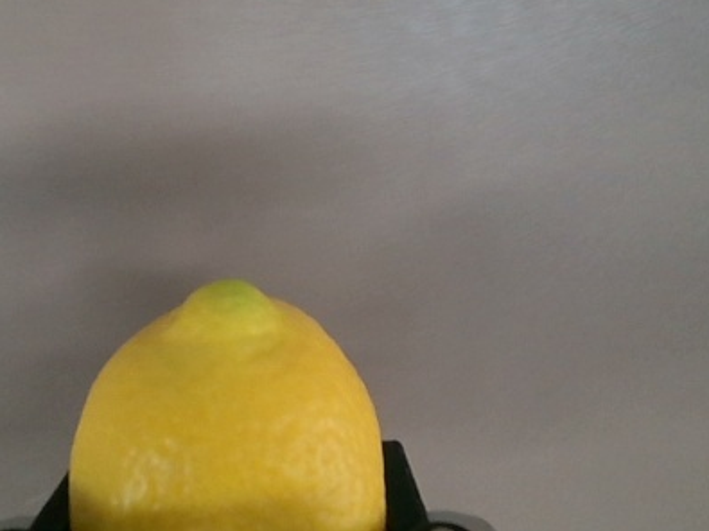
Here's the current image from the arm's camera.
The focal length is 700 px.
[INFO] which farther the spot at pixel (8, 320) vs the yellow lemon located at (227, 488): spot at pixel (8, 320)
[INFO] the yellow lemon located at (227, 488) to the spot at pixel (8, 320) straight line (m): 0.150
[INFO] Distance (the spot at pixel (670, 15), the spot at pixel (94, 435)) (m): 0.207
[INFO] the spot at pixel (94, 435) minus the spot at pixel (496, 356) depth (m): -0.122
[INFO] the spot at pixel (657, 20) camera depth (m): 0.222
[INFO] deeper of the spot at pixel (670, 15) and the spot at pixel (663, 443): spot at pixel (663, 443)
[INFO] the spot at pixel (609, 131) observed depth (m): 0.229
